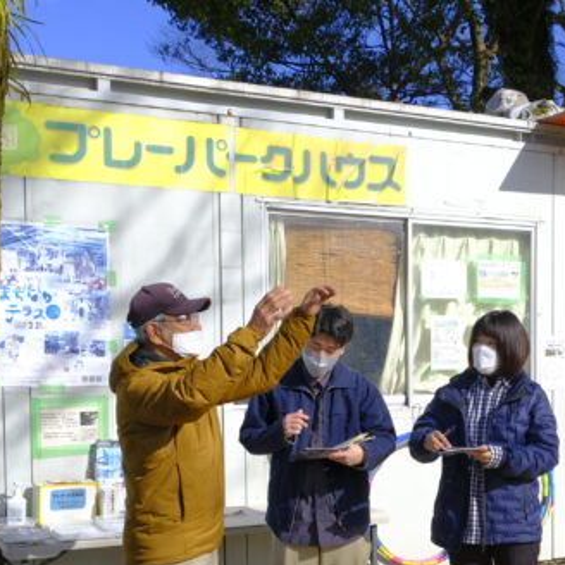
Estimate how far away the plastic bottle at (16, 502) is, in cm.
512.5
